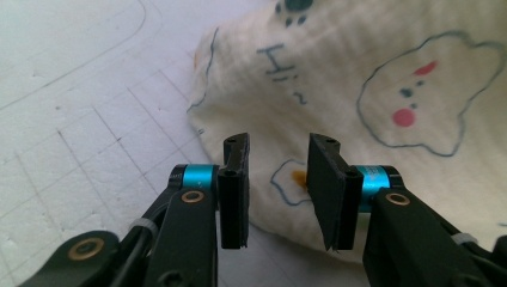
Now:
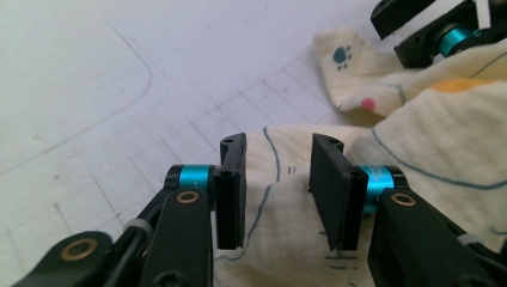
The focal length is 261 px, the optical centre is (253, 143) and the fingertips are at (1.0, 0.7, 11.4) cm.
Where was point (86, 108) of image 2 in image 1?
[82, 45]
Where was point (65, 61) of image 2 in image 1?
[58, 2]
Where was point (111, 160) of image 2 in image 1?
[110, 91]
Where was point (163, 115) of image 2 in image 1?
[159, 48]
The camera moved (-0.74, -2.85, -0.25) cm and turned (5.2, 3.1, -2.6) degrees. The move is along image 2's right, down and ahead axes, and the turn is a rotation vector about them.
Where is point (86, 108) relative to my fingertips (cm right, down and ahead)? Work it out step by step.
In image 1: (82, 45)
Lens distortion: small
Without the rotation = (82, 45) rotated by (-5.2, -3.1, 2.6) degrees = (71, 60)
Disparity in y = 60 − 108 = -48 px
Pixels from centre = 60 − 143 = -83 px
Depth = (focal length × move down − pixels from centre × move ahead) ÷ disparity = (261 × (-2.85) − (-83) × (-0.25)) ÷ (-48) = (-743.85 − 20.75) ÷ (-48) = -764.6 ÷ (-48) = 15.9 cm
Right of the camera = (x − centre x) × depth ÷ focal length = (86 − 253) × 15.9 ÷ 261 = -10.2 cm
Down from the camera = (y − centre y) × depth ÷ focal length = (108 − 143) × 15.9 ÷ 261 = -2.1 cm
Offset = (right, down, depth) − fingertips = (-10.2, -2.1, 15.9) − (1.0, 0.7, 11.4) = (-11.2, -2.8, 4.5) cm
Is that point where the fingertips would close? no
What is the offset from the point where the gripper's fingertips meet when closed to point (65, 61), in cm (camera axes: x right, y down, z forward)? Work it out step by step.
In image 1: (58, 2)
Lens distortion: small
Without the rotation = (58, 2) rotated by (-5.2, -3.1, 2.6) degrees = (51, 17)
Disparity in y = 17 − 61 = -44 px
Pixels from centre = 17 − 143 = -126 px
Depth = (focal length × move down − pixels from centre × move ahead) ÷ disparity = (261 × (-2.85) − (-126) × (-0.25)) ÷ (-44) = (-743.85 − 31.5) ÷ (-44) = -775.35 ÷ (-44) = 17.6 cm
Right of the camera ≈ -12.9 cm
Down from the camera ≈ -5.6 cm
Offset = (right, down, depth) − fingertips = (-12.9, -5.6, 17.6) − (1.0, 0.7, 11.4) = (-13.9, -6.3, 6.2) cm
Is that point where the fingertips would close? no
